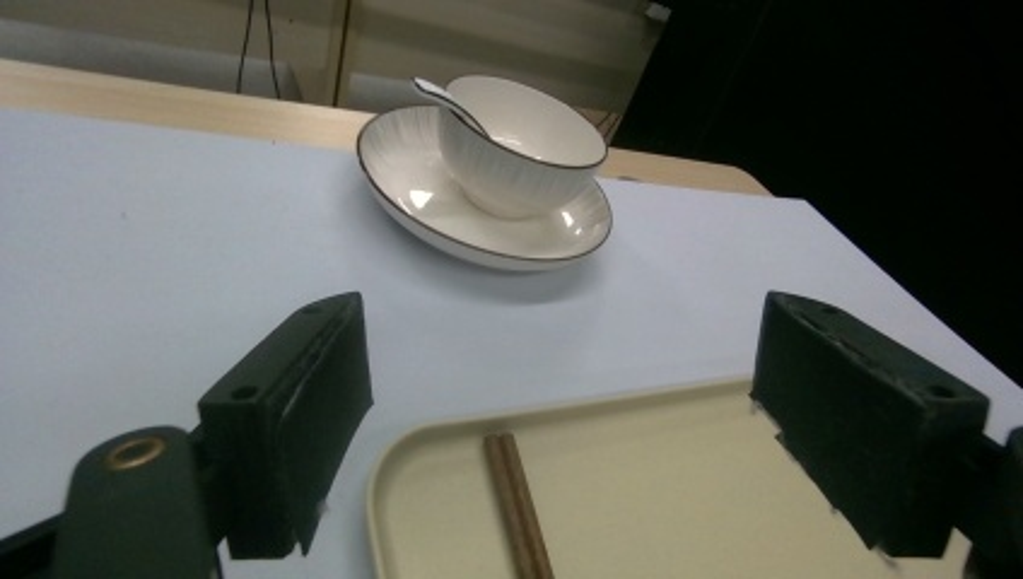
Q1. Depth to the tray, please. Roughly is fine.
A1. Depth: 251 mm.

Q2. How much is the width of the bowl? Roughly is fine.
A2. Something like 102 mm.

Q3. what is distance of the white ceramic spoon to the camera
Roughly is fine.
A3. Approximately 286 mm.

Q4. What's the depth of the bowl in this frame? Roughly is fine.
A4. Approximately 305 mm.

